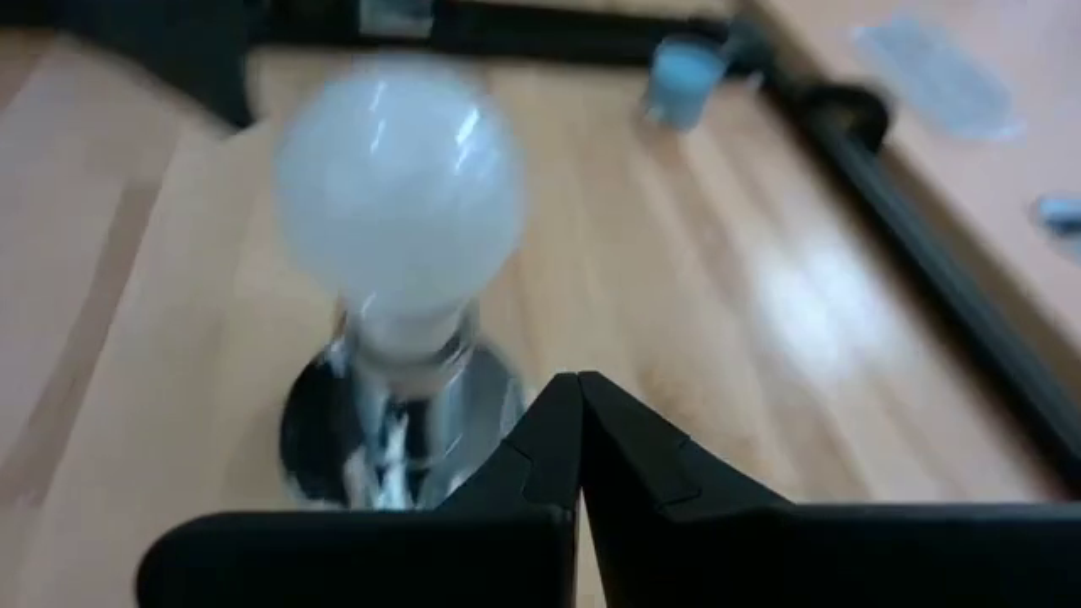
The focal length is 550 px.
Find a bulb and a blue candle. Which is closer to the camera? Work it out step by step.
Bulb: pixel (399, 166), depth ≈ 12.5 cm
Blue candle: pixel (688, 61), depth ≈ 39.6 cm
Compare the depths: 12.5 < 39.6
Closer to the camera: bulb
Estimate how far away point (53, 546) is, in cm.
18.1
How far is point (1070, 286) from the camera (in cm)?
35.0
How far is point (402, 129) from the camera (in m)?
0.128
